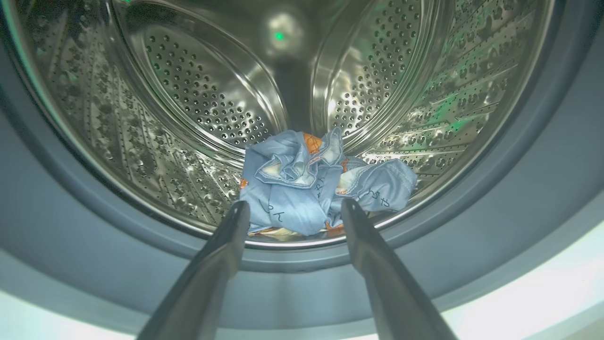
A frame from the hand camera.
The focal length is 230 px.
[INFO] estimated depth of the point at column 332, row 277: 19.2 centimeters
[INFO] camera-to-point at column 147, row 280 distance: 16.3 centimeters
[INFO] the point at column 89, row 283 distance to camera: 13.4 centimeters
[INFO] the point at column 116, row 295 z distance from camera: 14.1 centimeters
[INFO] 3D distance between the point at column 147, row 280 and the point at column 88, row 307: 4.0 centimeters
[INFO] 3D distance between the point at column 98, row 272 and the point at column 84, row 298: 1.9 centimeters
